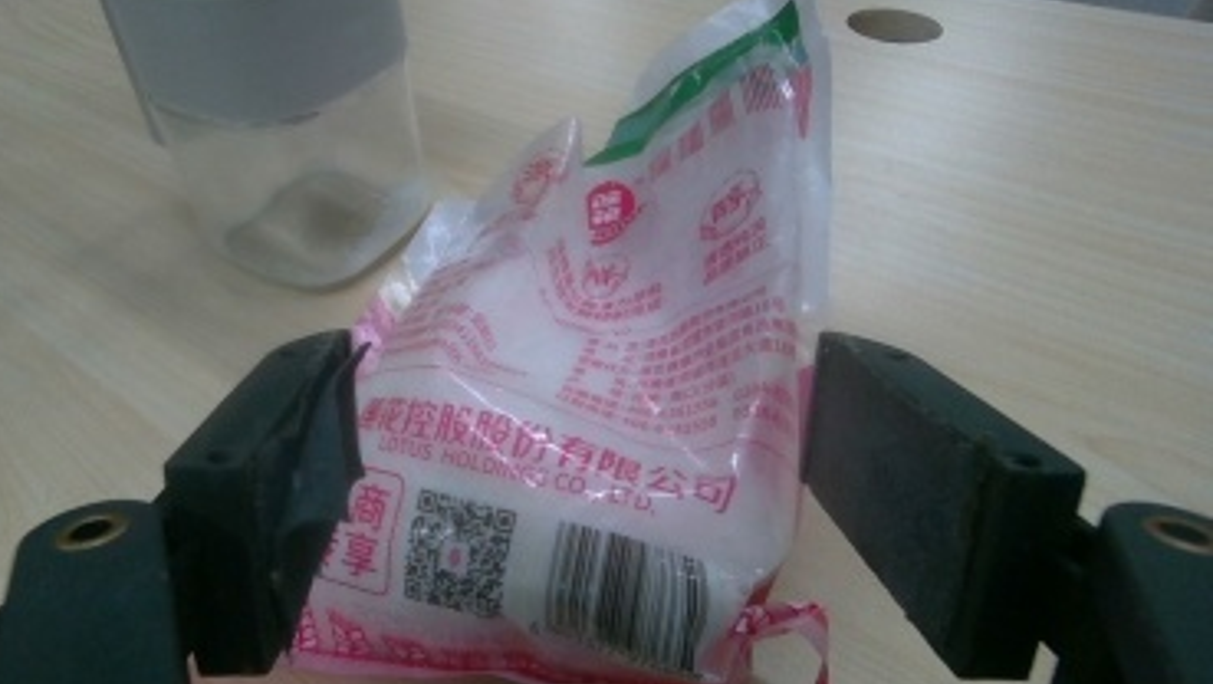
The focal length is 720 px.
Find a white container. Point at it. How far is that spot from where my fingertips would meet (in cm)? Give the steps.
Where the fingertips would meet: at (571, 366), depth ≈ 11.2 cm
White container: at (251, 14), depth ≈ 18.3 cm
Forward = object depth − fingertip depth = 18.3 − 11.2 = 7.1 cm
Right of the fingertips ≈ -7.7 cm
Down from the fingertips ≈ -8.6 cm
Straight-line distance = √(forward² + right² + down²) = √(7.1² + (-7.7)² + (-8.6)²) = 13.6 cm
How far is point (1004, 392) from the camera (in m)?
0.206
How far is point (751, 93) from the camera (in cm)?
15.2
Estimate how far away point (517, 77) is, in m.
0.362
